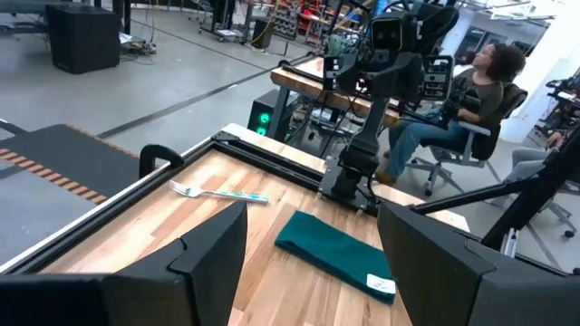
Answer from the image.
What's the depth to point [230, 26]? 5.645 m
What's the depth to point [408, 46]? 0.438 m
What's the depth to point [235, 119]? 3.082 m
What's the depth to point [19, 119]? 2.093 m
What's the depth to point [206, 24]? 5.852 m
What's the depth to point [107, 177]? 1.819 m
